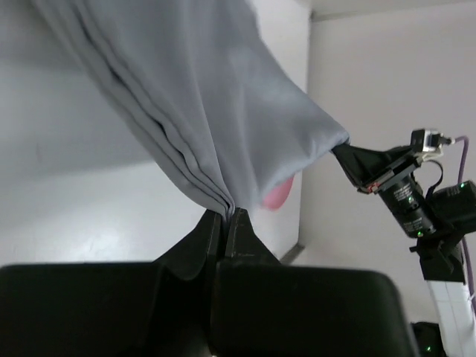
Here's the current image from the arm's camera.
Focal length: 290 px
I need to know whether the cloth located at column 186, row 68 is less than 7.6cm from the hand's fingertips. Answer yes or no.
no
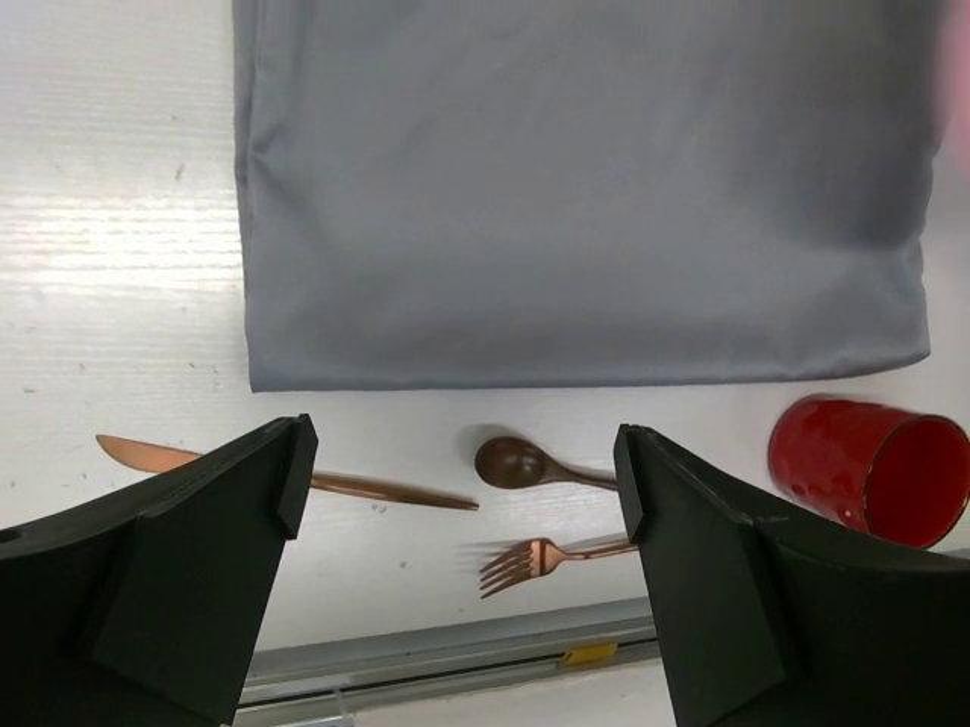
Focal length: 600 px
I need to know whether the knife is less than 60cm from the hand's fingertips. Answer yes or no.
yes
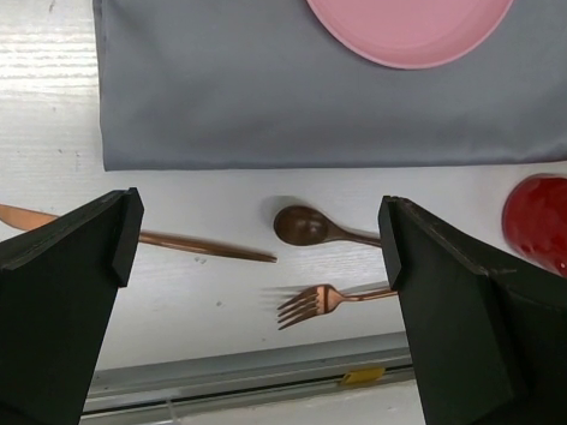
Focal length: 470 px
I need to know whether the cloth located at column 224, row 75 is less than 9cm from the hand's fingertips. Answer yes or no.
no
